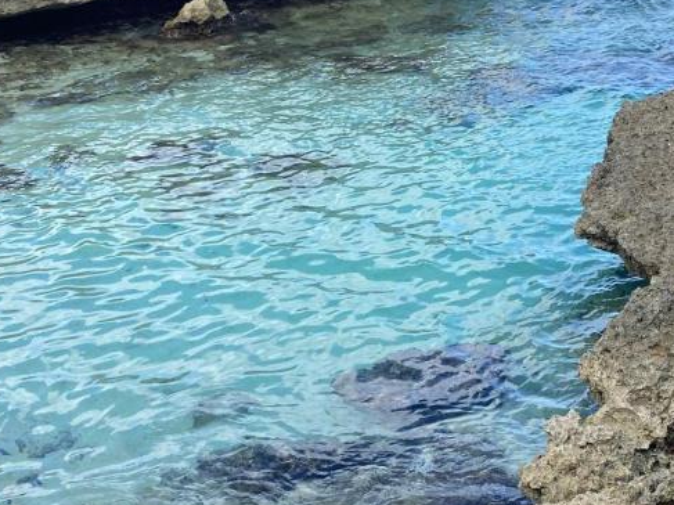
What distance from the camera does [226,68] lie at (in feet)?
57.9

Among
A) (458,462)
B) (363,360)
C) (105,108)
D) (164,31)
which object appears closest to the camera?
(458,462)

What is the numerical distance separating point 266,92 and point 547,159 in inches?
186

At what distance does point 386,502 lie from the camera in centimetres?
751

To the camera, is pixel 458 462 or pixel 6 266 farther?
pixel 6 266

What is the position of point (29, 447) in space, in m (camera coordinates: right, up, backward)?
(-2.13, -1.37, -8.61)

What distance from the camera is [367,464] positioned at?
7961mm

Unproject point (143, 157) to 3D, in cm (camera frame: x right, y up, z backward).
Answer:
(-222, 110, -1419)

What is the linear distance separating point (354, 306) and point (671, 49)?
9.32 metres

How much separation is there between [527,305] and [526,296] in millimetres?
170

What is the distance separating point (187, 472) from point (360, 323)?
2.34m

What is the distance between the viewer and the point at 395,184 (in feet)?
42.0

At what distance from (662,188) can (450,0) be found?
13002 mm

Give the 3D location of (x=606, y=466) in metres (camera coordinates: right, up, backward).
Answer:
(1.39, -1.11, -6.06)

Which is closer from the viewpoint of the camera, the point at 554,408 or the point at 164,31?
the point at 554,408

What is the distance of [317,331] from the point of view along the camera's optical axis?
9890 millimetres

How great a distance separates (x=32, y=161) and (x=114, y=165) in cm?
101

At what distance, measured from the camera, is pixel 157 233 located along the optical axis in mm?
11973

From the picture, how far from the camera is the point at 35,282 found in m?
11.1

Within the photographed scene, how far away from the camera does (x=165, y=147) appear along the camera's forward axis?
1448 centimetres

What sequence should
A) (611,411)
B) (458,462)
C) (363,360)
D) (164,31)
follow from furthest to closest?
1. (164,31)
2. (363,360)
3. (458,462)
4. (611,411)

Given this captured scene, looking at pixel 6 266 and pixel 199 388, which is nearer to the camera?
pixel 199 388

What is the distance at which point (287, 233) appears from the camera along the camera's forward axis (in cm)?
1175
